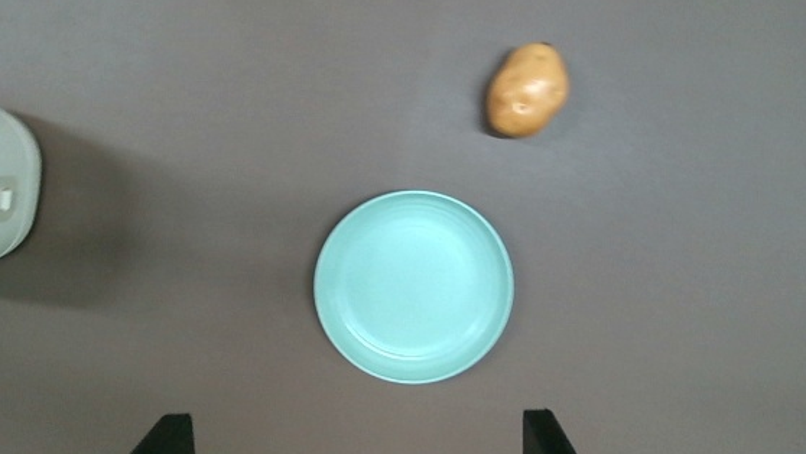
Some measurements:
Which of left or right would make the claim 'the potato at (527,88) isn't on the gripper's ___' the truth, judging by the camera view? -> left
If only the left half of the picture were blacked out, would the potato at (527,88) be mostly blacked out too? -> no
